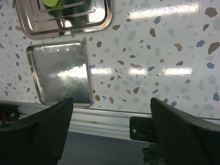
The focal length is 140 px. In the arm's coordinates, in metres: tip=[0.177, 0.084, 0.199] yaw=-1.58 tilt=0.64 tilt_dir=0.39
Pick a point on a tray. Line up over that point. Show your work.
Tray: at (68, 20)
Where the gripper would land: (134, 70)
Offset right in the image ≈ -0.167 m
Offset up in the image ≈ 0.115 m
Image right, in the arm's axes = (cos(yaw), sin(yaw)) = (cos(-1.58), sin(-1.58)) = (-0.009, -1.000)
Image up, in the arm's axes = (-sin(yaw), cos(yaw)) = (1.000, -0.009)
Move = offset right × image right + offset up × image up = -0.167 × (-0.009, -1.000) + 0.115 × (1.000, -0.009) = (0.117, 0.166) m
Target = tip + move = (0.177, 0.084) + (0.117, 0.166) = (0.294, 0.250) m
Distance to move = √(0.117² + 0.166²) = 0.203 m
Already lined up (within 0.02 m)? 0.203 ≥ 0.02, so no
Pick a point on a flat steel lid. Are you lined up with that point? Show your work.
Flat steel lid: at (60, 72)
Where the gripper would land: (134, 70)
Offset right in the image ≈ -0.212 m
Offset up in the image ≈ -0.018 m
Image right, in the arm's axes = (cos(yaw), sin(yaw)) = (cos(-1.58), sin(-1.58)) = (-0.009, -1.000)
Image up, in the arm's axes = (-sin(yaw), cos(yaw)) = (1.000, -0.009)
Move = offset right × image right + offset up × image up = -0.212 × (-0.009, -1.000) + (-0.018) × (1.000, -0.009) = (-0.016, 0.212) m
Target = tip + move = (0.177, 0.084) + (-0.016, 0.212) = (0.161, 0.296) m
Distance to move = √((-0.016)² + 0.212²) = 0.213 m
Lined up (within 0.02 m)? 0.213 ≥ 0.02, so no
